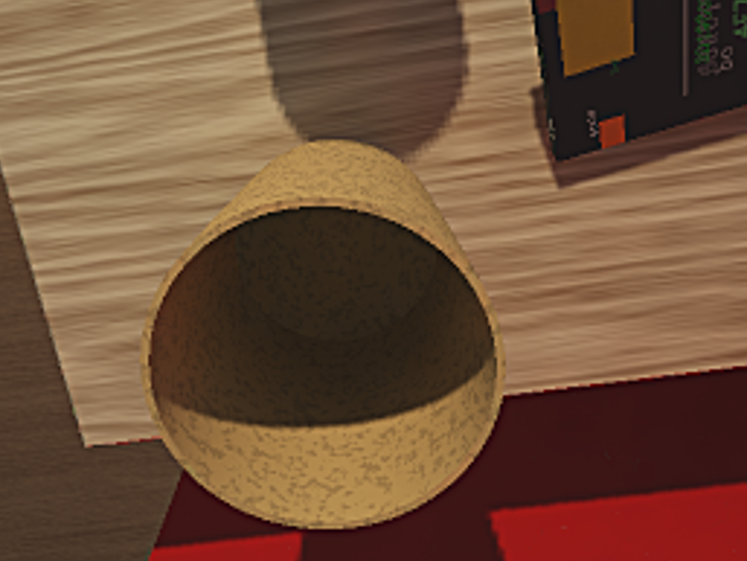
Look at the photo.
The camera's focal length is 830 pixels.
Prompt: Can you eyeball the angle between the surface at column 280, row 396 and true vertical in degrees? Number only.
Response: 3

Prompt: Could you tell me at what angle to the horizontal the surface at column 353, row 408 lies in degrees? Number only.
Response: 87

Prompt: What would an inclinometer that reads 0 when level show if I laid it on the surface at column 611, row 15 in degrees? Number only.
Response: 24

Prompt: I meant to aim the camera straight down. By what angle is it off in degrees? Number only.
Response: 19

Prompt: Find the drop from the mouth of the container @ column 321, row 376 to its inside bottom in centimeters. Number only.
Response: 13.6

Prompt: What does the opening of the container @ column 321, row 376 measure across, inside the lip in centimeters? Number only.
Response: 10.5

